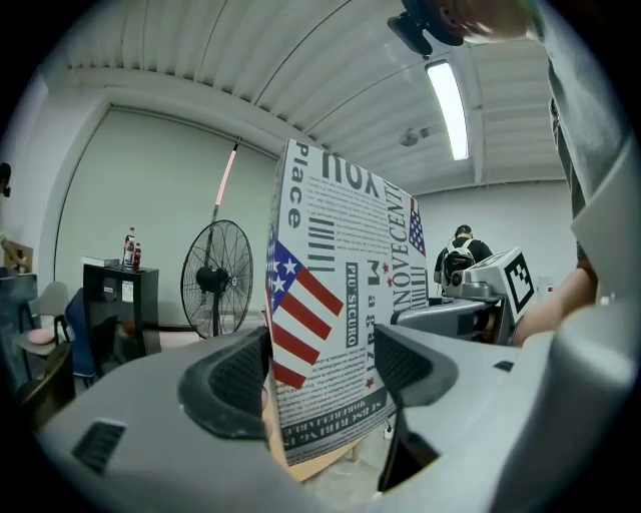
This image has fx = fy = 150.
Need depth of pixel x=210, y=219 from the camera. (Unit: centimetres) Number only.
125

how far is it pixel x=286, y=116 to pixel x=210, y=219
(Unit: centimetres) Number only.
142

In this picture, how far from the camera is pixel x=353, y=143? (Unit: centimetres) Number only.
171

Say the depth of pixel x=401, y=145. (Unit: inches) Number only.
61

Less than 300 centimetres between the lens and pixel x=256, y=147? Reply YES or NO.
YES

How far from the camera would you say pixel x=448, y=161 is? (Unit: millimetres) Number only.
1549

